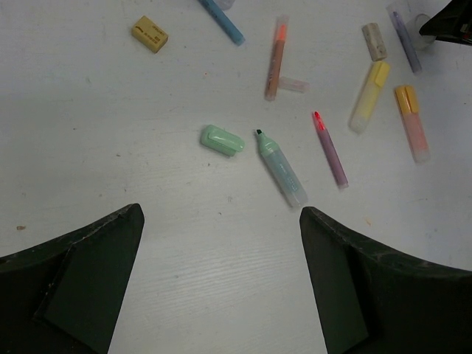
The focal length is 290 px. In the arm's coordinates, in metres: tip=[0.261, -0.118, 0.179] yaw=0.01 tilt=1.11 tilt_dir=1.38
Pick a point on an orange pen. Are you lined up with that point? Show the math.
Orange pen: at (282, 21)
Spot straight below the gripper: (168, 223)
Error right in the image ≈ 0.137 m
Error up in the image ≈ 0.265 m
Image right, in the arm's axes = (cos(yaw), sin(yaw)) = (cos(0.01), sin(0.01)) = (1.000, 0.010)
Image up, in the arm's axes = (-sin(yaw), cos(yaw)) = (-0.010, 1.000)
Move = error right · image right + error up · image up = 0.137 · (1.000, 0.010) + 0.265 · (-0.010, 1.000) = (0.134, 0.266) m
New position = tip + move = (0.261, -0.118) + (0.134, 0.266) = (0.395, 0.148) m
Length of the move = √(0.134² + 0.266²) = 0.298 m
Lined up (within 0.02 m)? 0.298 ≥ 0.02, so no
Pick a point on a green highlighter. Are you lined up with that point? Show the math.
Green highlighter: at (215, 138)
Spot straight below the gripper: (168, 223)
Error right in the image ≈ 0.044 m
Error up in the image ≈ 0.091 m
Image right, in the arm's axes = (cos(yaw), sin(yaw)) = (cos(0.01), sin(0.01)) = (1.000, 0.010)
Image up, in the arm's axes = (-sin(yaw), cos(yaw)) = (-0.010, 1.000)
Move = error right · image right + error up · image up = 0.044 · (1.000, 0.010) + 0.091 · (-0.010, 1.000) = (0.043, 0.091) m
New position = tip + move = (0.261, -0.118) + (0.043, 0.091) = (0.304, -0.027) m
Length of the move = √(0.043² + 0.091²) = 0.101 m
Lined up (within 0.02 m)? 0.101 ≥ 0.02, so no
